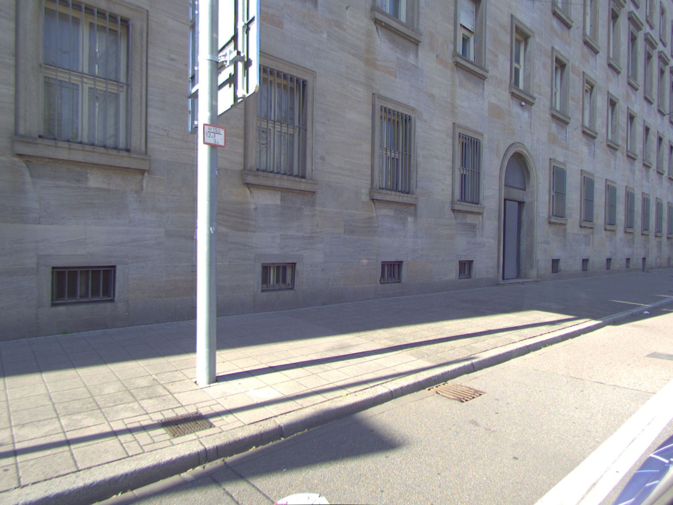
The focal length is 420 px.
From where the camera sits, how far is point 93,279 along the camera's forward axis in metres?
6.20

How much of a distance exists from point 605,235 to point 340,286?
56.5 ft

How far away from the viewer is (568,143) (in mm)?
17472

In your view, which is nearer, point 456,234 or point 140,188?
point 140,188

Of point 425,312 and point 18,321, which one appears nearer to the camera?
point 18,321

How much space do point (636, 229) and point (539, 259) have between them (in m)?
12.4

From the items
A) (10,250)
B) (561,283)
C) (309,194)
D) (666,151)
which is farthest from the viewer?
(666,151)

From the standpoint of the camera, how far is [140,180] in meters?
6.43

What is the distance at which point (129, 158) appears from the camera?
6202mm

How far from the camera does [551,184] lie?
16.4 m

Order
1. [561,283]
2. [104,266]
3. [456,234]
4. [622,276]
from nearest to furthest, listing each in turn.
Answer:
[104,266], [456,234], [561,283], [622,276]

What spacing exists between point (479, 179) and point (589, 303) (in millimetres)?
4526

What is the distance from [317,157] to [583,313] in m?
6.60

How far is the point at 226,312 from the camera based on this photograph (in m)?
7.43

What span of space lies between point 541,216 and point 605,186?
722cm

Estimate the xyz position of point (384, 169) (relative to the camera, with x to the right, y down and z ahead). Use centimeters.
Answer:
(120, -201, 1051)

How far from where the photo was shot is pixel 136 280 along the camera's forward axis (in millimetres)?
6406

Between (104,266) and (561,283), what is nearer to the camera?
(104,266)

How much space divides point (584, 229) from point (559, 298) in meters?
9.37

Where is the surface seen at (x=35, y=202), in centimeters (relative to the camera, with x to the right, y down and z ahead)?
(-405, -64, 552)

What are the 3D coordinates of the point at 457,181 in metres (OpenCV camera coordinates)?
(3.47, -1.97, 12.06)

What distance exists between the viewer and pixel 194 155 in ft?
22.9

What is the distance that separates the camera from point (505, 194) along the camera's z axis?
46.0 ft
